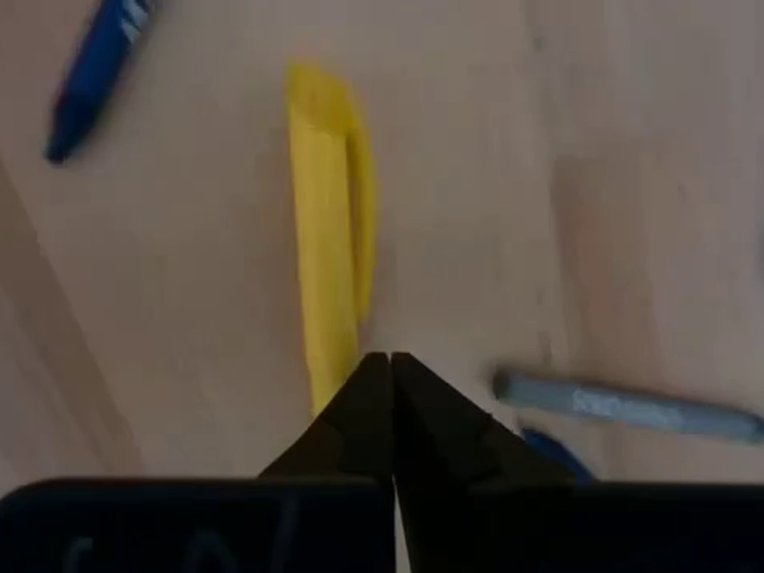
Query: Suppose wrapping paper unrolled sideways across the frame reached the grey crayon at (571, 398) first and the blue pen at (70, 128) second. Which edge, right or left, did it start at?
Result: right
Query: To find the grey crayon at (571, 398) in the image after spotting the blue pen at (70, 128), should I look right or left?
Result: right
Query: Reading the image from its top edge downward, does the blue pen at (70, 128) come before the grey crayon at (571, 398)?
Result: yes
